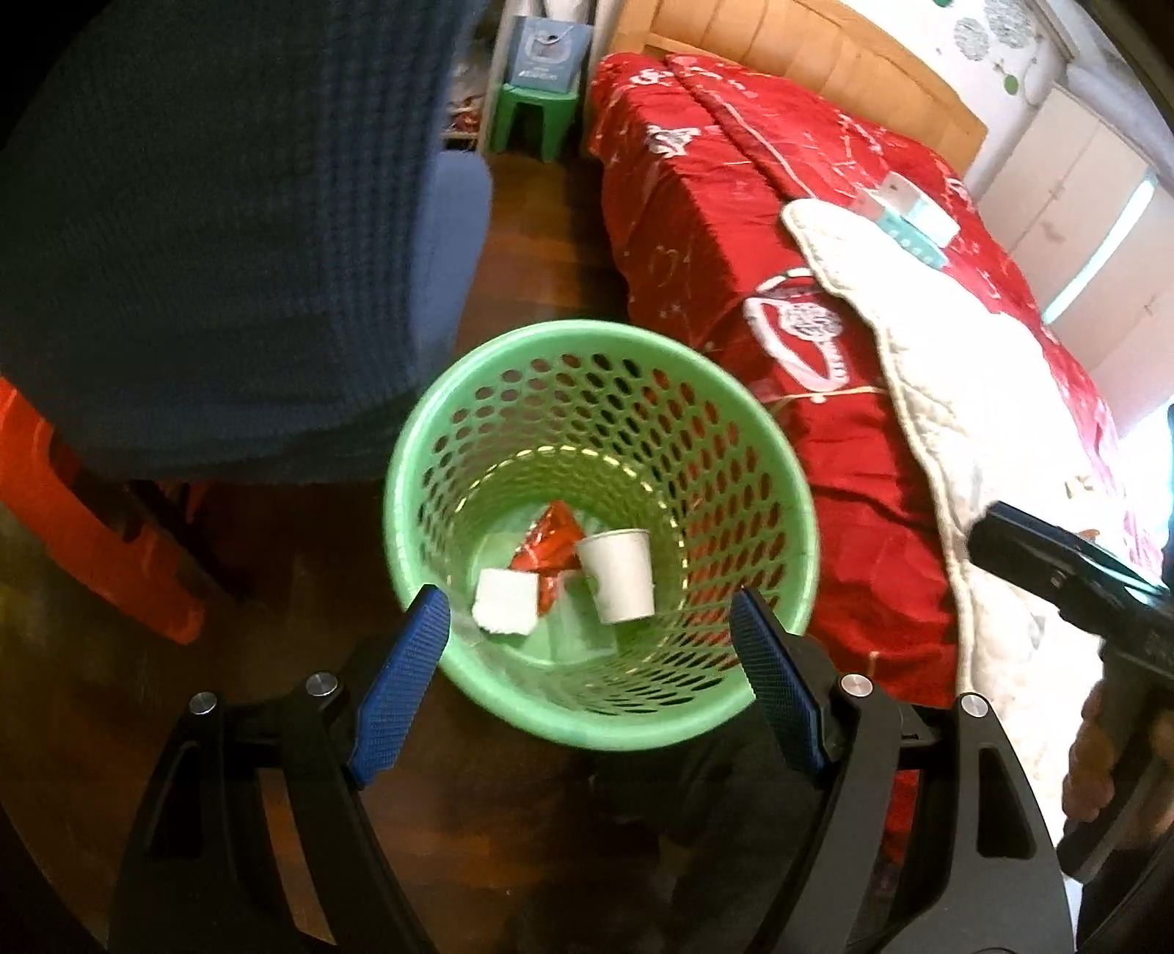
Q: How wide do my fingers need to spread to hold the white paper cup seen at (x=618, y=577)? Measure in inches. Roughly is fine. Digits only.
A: 2
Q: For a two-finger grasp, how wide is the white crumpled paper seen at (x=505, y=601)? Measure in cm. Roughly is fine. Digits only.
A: 6
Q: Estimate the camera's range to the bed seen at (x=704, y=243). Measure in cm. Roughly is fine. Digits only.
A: 50
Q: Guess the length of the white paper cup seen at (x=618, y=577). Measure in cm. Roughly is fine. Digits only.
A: 9
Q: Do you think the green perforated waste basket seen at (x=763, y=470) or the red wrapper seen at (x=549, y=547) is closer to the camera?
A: green perforated waste basket
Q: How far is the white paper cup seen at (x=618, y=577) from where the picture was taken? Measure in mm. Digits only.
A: 416
